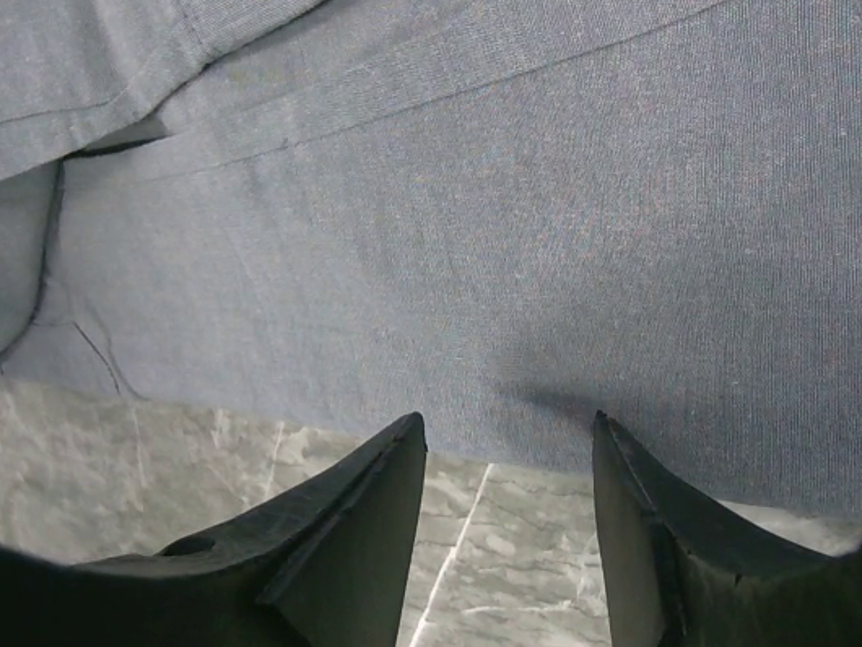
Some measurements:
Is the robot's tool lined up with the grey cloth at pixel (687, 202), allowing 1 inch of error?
no

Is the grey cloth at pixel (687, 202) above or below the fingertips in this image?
above

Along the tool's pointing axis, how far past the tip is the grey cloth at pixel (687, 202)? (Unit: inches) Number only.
0.9

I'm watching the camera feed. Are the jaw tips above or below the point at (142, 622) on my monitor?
above

